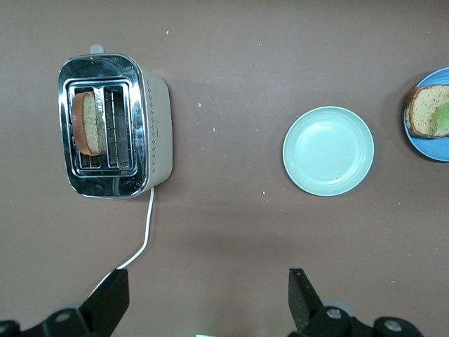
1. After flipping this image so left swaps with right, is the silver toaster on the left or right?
right
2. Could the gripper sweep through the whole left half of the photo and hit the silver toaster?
yes
